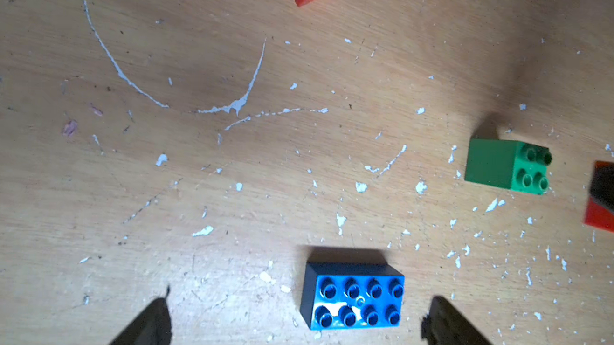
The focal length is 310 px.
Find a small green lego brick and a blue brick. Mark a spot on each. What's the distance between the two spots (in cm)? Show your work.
Small green lego brick: at (506, 164), depth ≈ 21.6 cm
Blue brick: at (351, 293), depth ≈ 19.8 cm
Difference in the image plane ≈ 13.3 cm
Depth difference = 21.6 − 19.8 = 1.8 cm
Distance = √(difference in the image plane² + depth difference²) = √(13.3² + 1.8²) = 13.4 cm
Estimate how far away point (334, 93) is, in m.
0.210
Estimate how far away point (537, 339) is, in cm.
28.2
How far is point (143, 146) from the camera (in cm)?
17.4
